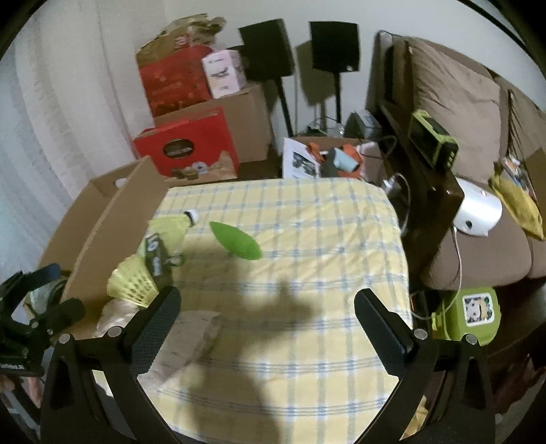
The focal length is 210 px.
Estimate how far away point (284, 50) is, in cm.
49.8
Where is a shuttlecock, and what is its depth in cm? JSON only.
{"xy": [133, 285], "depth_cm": 20.3}
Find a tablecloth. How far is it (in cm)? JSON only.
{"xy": [324, 239], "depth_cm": 27.0}
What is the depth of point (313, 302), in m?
0.218
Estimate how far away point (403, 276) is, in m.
0.217
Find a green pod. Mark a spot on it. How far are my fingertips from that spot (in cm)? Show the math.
Where the fingertips would meet: pixel (269, 284), depth: about 12.9 cm
Green pod: pixel (235, 240), depth: about 28.9 cm
Forward = object depth - fingertip depth = 28.9 - 12.9 = 16.0 cm
Right of the fingertips: about -4.6 cm
Down from the fingertips: about -1.6 cm
Distance = sqrt(forward^2 + right^2 + down^2) = sqrt(16.0^2 + (-4.6)^2 + (-1.6)^2) = 16.7 cm
